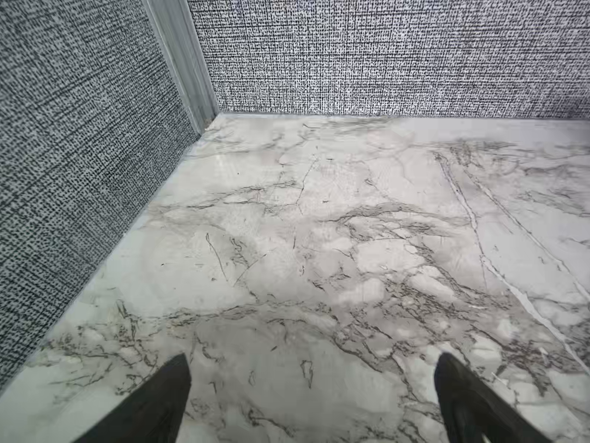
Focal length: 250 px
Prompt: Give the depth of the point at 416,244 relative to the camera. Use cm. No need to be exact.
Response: 21 cm

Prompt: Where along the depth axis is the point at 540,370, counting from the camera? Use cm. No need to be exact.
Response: 15 cm

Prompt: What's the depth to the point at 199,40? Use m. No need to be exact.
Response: 0.40 m

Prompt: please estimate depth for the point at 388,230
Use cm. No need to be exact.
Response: 23 cm

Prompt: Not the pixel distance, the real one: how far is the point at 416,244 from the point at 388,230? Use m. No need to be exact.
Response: 0.03 m

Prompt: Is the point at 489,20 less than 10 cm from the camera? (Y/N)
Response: N

